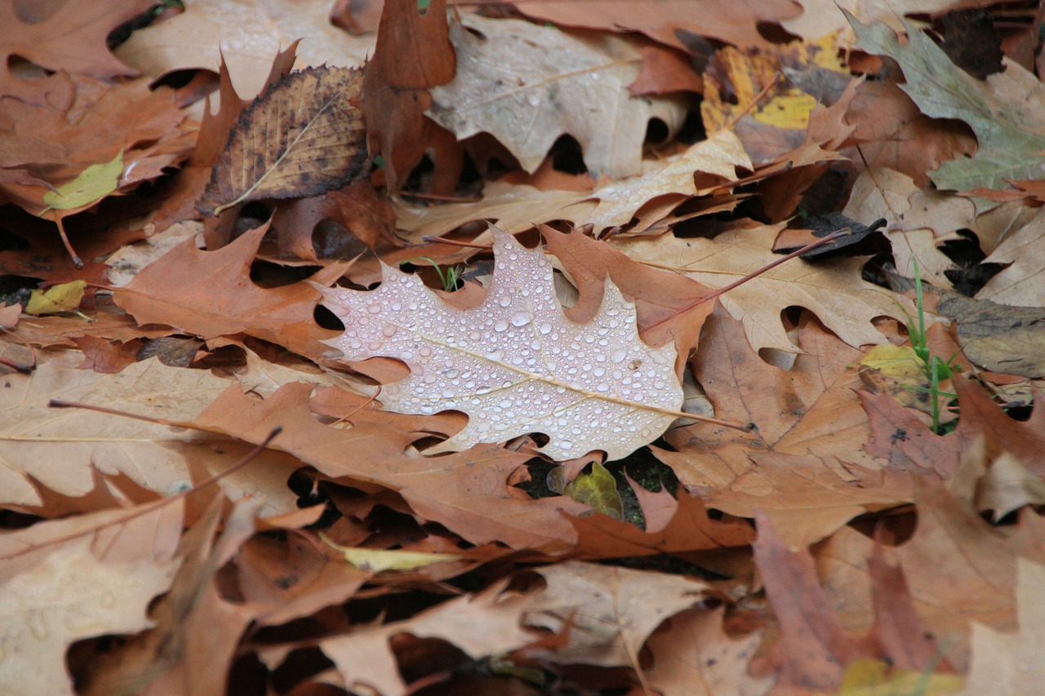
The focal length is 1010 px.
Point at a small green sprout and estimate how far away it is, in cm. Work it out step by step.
Pixel: (445, 275)
Edge pixels: (409, 258), (460, 282)
Size in pixels = √((460 − 409)² + (282 − 258)²) = 56 px
Real size ≈ 2.3 cm
Distance = focal length × real size ÷ size in pixels = 1010 × 2.3 ÷ 56 = 41.5 cm
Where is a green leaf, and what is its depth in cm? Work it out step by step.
Pixel: (86, 186)
Edge pixels: (40, 212), (122, 166)
Size in pixels = √((122 − 40)² + (212 − 166)²) = 94 px
Real size ≈ 4.1 cm
Distance = focal length × real size ÷ size in pixels = 1010 × 4.1 ÷ 94 = 44.1 cm
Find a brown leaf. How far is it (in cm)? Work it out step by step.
Pixel: (402, 470)
Edge pixels: (220, 398), (571, 529)
Size in pixels = √((571 − 220)² + (529 − 398)²) = 375 px
Real size ≈ 12.2 cm
Distance = focal length × real size ÷ size in pixels = 1010 × 12.2 ÷ 375 = 32.9 cm
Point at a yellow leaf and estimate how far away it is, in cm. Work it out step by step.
Pixel: (387, 558)
Edge pixels: (320, 537), (460, 557)
Size in pixels = √((460 − 320)² + (557 − 537)²) = 141 px
Real size ≈ 4.2 cm
Distance = focal length × real size ÷ size in pixels = 1010 × 4.2 ÷ 141 = 30.1 cm
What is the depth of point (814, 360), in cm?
38.0
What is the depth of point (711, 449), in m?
0.352
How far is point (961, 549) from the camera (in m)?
0.292
